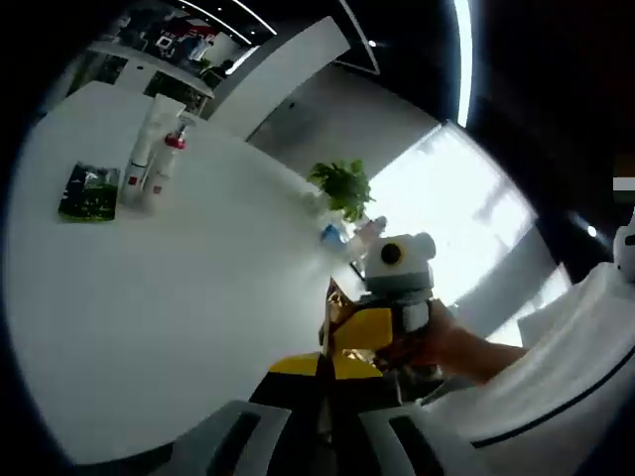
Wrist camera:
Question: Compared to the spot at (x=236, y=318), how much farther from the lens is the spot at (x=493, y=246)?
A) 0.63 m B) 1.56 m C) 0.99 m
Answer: B)

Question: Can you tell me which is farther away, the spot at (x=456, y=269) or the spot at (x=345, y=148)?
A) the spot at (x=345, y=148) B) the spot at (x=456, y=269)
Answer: A)

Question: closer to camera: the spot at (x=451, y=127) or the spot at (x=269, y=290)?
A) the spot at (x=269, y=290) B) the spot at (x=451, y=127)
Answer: A)

